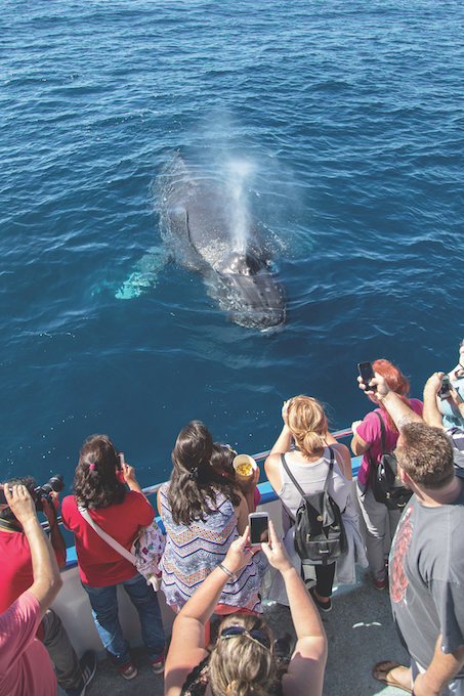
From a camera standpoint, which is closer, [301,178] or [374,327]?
[374,327]

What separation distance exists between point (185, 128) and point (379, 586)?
18570mm

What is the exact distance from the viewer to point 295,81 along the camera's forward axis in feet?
75.6

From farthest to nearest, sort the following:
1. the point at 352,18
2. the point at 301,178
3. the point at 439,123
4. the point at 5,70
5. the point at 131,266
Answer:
the point at 352,18 → the point at 5,70 → the point at 439,123 → the point at 301,178 → the point at 131,266

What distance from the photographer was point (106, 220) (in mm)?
13750

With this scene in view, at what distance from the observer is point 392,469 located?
4.28 metres

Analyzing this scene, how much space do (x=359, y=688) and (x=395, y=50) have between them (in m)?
30.6

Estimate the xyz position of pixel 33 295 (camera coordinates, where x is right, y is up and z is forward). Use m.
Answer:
(-4.66, 1.24, 10.95)

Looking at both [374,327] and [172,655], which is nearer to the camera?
[172,655]

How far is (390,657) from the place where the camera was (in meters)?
4.28

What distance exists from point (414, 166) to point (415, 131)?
317 cm

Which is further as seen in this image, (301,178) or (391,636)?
(301,178)

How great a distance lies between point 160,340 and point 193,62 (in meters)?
20.9

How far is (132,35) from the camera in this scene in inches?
1112

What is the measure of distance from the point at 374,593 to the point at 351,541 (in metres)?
1.22

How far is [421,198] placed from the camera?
14727mm

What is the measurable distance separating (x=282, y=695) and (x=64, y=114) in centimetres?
2156

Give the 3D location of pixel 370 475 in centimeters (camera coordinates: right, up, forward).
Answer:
(134, -124, 452)

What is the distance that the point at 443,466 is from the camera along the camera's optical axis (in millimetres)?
2883

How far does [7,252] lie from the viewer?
1216 cm

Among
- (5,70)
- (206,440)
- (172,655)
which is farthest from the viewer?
(5,70)

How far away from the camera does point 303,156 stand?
17.3 meters

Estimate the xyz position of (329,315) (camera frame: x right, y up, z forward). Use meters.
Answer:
(2.19, 0.72, 10.49)
